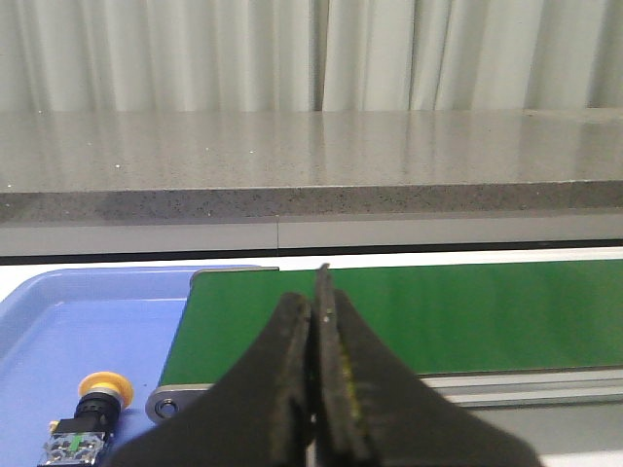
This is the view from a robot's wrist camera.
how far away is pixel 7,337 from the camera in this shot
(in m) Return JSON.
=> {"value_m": 0.43}
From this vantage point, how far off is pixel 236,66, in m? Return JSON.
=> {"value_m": 1.12}
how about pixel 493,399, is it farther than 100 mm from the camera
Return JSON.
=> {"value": true}
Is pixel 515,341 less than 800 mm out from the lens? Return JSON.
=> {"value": true}
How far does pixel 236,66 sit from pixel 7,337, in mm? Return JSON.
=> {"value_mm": 830}
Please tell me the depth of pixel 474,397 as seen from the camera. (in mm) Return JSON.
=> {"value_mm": 310}
